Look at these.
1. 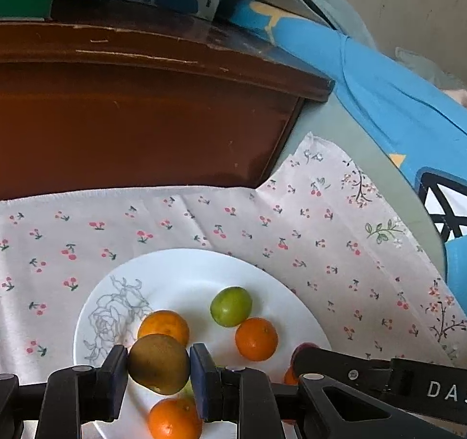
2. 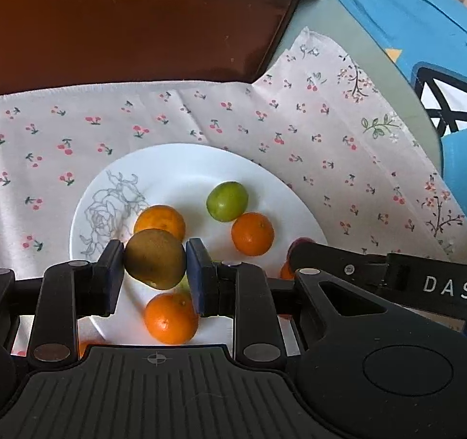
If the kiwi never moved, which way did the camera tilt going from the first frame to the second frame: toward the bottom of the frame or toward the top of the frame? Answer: Toward the bottom of the frame.
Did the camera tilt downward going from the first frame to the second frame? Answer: Yes.
